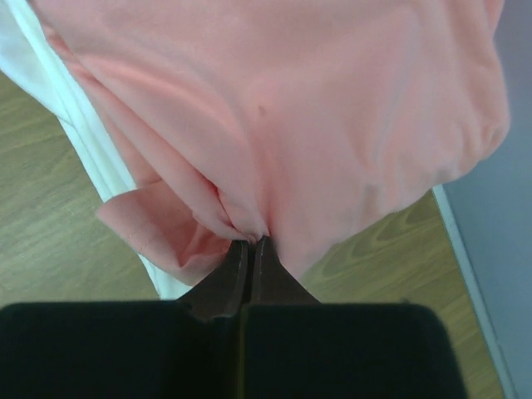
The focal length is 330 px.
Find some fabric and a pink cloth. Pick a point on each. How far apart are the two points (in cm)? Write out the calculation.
Fabric: pixel (28, 61), depth: about 17.0 cm
Pink cloth: pixel (294, 120), depth: about 16.0 cm
Gap across the image: about 14.4 cm
Depth gap = 17.0 - 16.0 = 1.0 cm
Straight-line distance = sqrt(gap across the image^2 + depth gap^2) = sqrt(14.4^2 + 1.0^2) = 14.4 cm
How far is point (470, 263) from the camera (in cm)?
30.3
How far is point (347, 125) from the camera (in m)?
0.166
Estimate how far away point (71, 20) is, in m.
0.142
